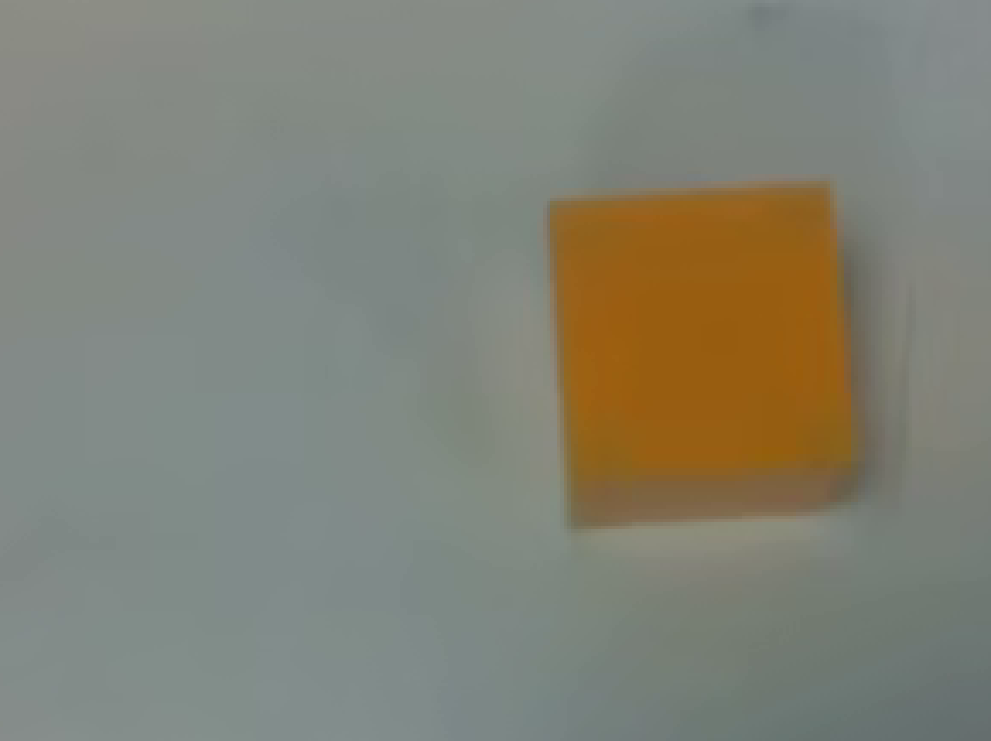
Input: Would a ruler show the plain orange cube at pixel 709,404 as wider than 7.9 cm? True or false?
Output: false
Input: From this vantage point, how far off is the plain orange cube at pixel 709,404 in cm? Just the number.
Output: 29.0
